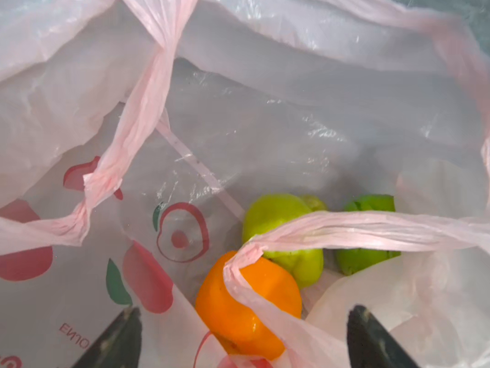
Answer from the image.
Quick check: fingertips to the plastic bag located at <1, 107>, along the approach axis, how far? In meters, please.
The plastic bag located at <1, 107> is 0.052 meters ahead.
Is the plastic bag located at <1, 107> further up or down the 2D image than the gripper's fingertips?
In the 2D image, the plastic bag located at <1, 107> appears further up.
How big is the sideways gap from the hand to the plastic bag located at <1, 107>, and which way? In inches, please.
Best guess: 3.6 inches left.
